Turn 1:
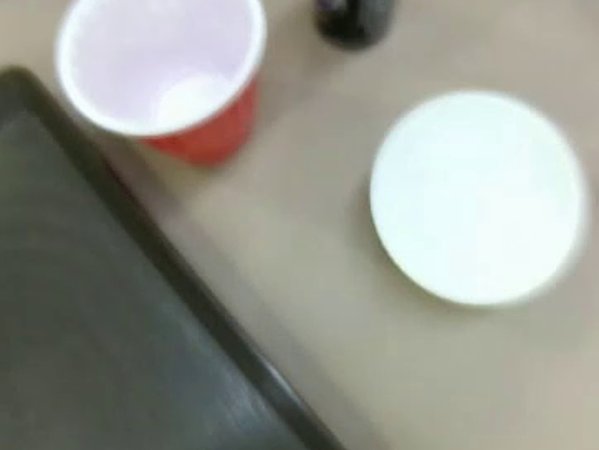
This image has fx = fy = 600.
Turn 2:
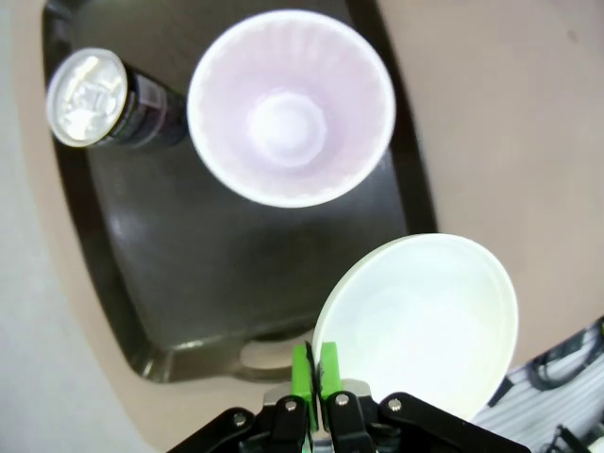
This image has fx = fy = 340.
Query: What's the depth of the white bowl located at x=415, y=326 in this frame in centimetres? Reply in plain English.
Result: In this image, the depth of the white bowl located at x=415, y=326 is roughly 17.1 cm.
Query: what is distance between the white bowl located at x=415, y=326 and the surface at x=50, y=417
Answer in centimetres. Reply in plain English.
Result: The segment joining the white bowl located at x=415, y=326 and the surface at x=50, y=417 has a length of 45.9 cm.
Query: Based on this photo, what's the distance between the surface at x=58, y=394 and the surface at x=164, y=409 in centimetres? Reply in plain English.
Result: A straight line from the surface at x=58, y=394 to the surface at x=164, y=409 would be 15.0 cm long.
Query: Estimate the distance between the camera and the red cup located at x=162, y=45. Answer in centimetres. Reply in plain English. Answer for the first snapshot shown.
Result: From the look of it, the red cup located at x=162, y=45 is 32.5 cm from the camera.
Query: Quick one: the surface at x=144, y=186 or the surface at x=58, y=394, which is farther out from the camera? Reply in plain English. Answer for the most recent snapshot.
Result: Out of the surface at x=58, y=394 and the surface at x=144, y=186, the one further from the camera is the surface at x=58, y=394.
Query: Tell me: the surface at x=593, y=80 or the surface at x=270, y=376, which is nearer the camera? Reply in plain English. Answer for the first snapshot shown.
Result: In the comparison between the surface at x=593, y=80 and the surface at x=270, y=376, the closer to the camera is the surface at x=270, y=376.
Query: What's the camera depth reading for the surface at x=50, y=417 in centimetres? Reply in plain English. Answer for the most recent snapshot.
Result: Measured from the camera, the surface at x=50, y=417 is 32.2 cm away.
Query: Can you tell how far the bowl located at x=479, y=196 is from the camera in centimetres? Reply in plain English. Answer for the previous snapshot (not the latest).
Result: The bowl located at x=479, y=196 sits 31.0 cm from the camera.
